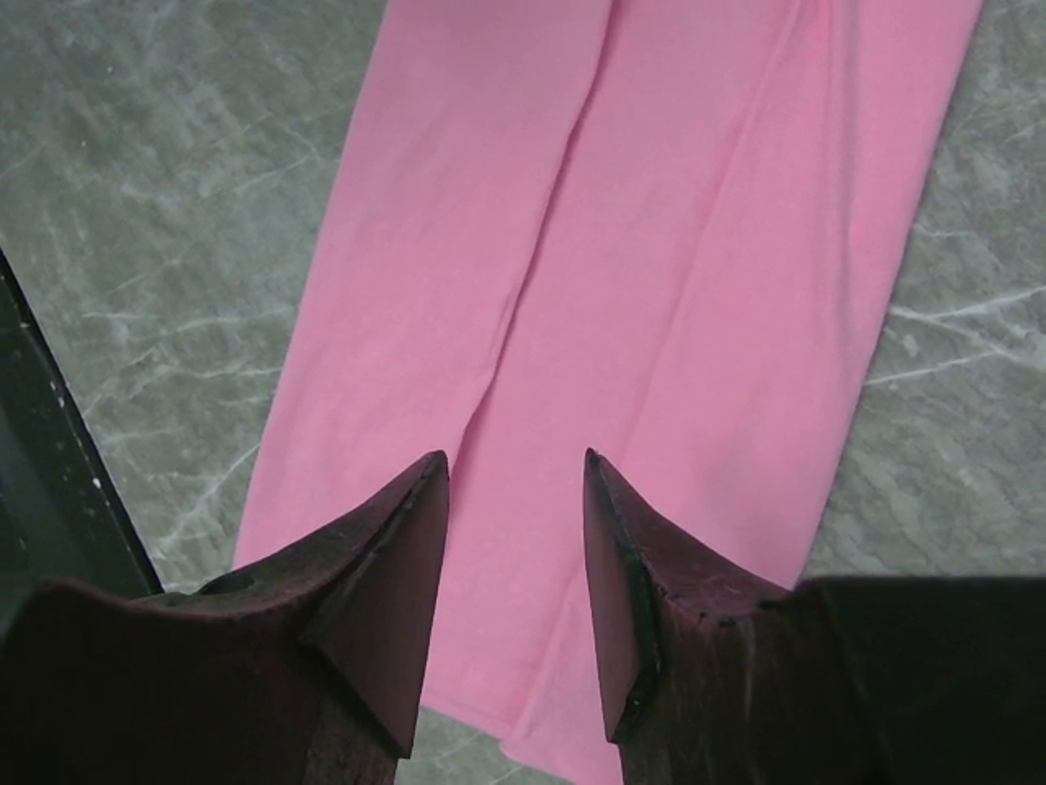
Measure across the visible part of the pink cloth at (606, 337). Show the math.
Physical size ≈ 26.2 cm
Edge pixels: (316, 248), (850, 413)
Apparent size = √((850 − 316)² + (413 − 248)²) = 559 px
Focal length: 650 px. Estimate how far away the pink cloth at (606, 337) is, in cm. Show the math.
Distance from the camera = focal length × physical size ÷ apparent size = 650 × 26.2 ÷ 559 = 30.5 cm
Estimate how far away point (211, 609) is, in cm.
6.2
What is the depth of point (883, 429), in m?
0.27
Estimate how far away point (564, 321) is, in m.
0.30
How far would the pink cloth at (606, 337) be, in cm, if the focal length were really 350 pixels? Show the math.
Distance from the camera = focal length × physical size ÷ apparent size = 350 × 26.2 ÷ 559 = 16.4 cm
